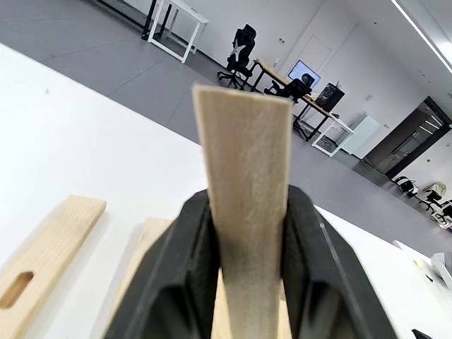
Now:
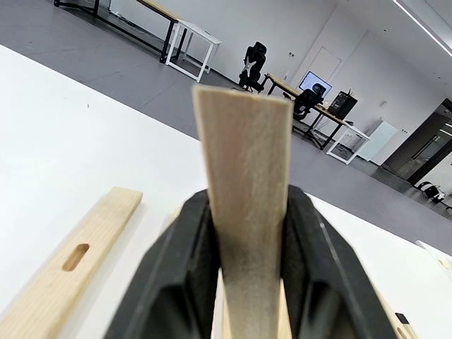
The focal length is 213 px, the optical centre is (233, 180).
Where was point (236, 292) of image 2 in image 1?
on the gripper
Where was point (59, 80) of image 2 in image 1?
[16, 60]
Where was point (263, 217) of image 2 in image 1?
moved
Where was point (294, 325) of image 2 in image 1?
on the gripper
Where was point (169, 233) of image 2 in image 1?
on the gripper
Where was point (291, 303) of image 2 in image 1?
on the gripper
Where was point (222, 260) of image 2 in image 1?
on the gripper
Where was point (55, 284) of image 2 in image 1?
out of view
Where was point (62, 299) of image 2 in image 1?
out of view
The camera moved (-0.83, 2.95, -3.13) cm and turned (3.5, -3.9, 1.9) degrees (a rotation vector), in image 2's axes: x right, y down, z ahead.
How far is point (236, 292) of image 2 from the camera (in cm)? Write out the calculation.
Match in image 1: it moves with the camera, so can't triangulate
Estimated depth ~ 8.0 cm
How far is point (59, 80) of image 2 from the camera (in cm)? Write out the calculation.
Match in image 1: (16, 60)
Lens distortion: too large to triangulate
Estimated depth ~ 45.3 cm
